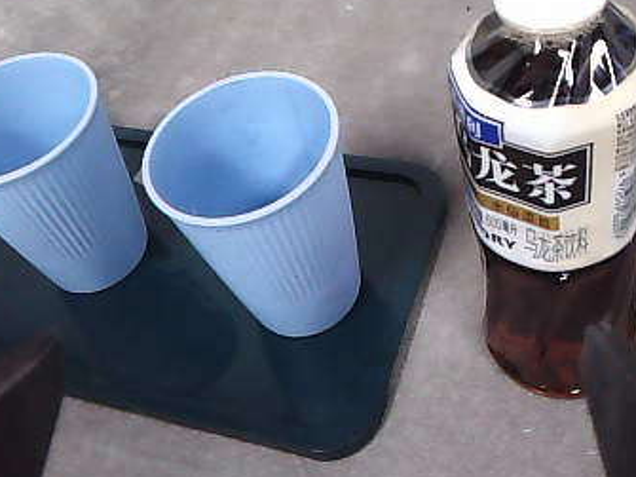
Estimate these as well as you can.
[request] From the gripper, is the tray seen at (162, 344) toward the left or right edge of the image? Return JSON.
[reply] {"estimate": "left"}
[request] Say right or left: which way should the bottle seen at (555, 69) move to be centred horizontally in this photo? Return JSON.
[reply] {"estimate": "left"}
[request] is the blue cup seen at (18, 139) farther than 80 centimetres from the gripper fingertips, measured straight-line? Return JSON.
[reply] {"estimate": false}
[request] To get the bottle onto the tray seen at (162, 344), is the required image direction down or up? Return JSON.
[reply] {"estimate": "down"}
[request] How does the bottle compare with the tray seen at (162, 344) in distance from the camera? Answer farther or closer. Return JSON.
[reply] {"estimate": "closer"}
